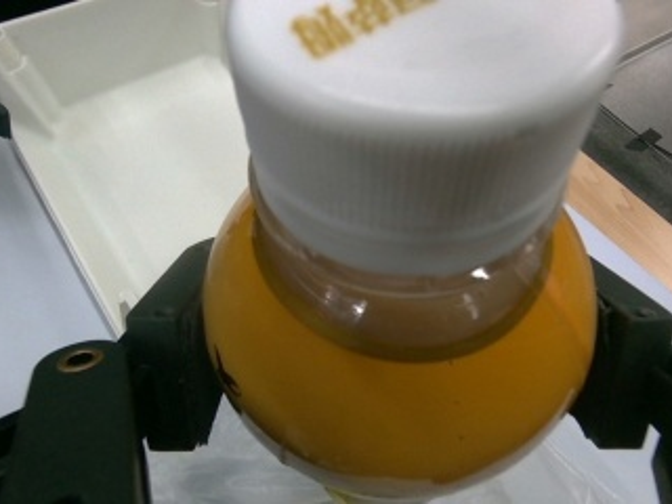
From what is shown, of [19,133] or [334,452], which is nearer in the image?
[334,452]

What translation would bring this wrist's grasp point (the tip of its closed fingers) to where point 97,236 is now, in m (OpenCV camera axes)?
(-0.190, -0.018, 0.233)

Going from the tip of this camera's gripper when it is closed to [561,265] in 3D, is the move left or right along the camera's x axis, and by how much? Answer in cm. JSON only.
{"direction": "right", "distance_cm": 2.2}

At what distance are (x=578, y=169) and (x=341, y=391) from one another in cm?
44.1

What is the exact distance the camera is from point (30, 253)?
34.1 cm

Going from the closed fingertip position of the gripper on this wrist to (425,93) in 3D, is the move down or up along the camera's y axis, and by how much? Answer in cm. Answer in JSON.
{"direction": "up", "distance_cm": 2.0}

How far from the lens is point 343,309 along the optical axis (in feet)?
0.197

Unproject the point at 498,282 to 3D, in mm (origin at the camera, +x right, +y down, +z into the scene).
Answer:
(22, 4, 59)

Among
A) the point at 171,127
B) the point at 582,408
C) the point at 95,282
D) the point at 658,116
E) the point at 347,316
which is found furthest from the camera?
the point at 658,116

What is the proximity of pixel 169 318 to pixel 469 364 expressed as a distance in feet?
0.150

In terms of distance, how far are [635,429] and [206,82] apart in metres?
0.450

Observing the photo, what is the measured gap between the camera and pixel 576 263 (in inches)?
2.81

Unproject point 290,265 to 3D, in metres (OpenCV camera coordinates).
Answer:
(-0.006, 0.002, 0.061)

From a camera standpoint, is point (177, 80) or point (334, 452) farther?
point (177, 80)

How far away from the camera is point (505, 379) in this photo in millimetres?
63

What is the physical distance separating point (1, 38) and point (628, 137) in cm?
155.1

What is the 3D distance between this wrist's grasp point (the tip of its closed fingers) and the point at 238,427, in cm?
20.6

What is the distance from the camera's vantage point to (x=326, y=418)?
65 mm

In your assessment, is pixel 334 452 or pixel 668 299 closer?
pixel 334 452

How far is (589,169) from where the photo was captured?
0.426 m

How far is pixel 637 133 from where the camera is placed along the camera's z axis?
1376 millimetres

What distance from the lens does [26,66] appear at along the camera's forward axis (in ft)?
1.198

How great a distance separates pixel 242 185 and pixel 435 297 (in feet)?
1.106

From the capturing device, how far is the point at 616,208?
40.1cm

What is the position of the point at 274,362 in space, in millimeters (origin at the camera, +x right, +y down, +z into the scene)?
(-9, 16, 67)

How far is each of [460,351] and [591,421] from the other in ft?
0.120

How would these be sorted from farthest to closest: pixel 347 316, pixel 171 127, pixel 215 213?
pixel 171 127 > pixel 215 213 > pixel 347 316
